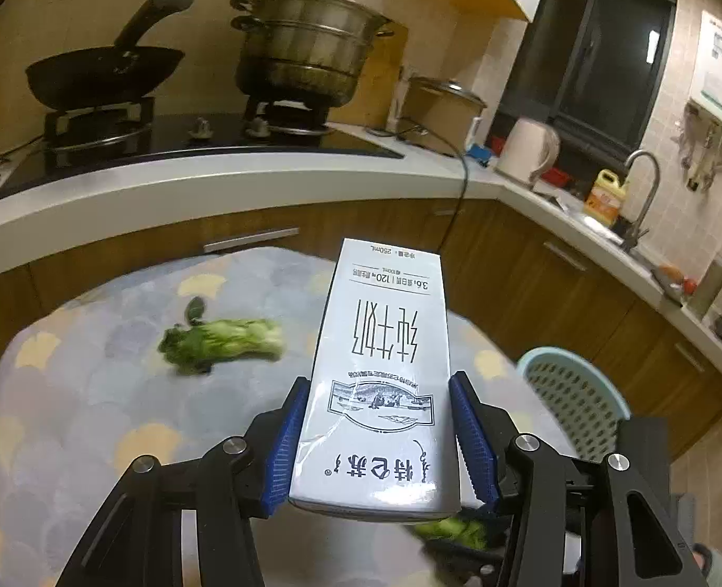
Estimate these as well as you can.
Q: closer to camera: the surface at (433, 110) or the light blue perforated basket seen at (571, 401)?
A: The light blue perforated basket seen at (571, 401).
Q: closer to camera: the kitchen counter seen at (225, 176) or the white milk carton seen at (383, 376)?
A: The white milk carton.
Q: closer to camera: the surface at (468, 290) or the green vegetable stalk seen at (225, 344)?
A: The green vegetable stalk seen at (225, 344).
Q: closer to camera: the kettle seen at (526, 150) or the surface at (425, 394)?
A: The surface at (425, 394).
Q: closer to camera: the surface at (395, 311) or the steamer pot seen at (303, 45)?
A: The surface at (395, 311).
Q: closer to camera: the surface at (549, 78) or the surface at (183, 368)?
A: The surface at (183, 368).
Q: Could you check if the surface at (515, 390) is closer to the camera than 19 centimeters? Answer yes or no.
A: No.
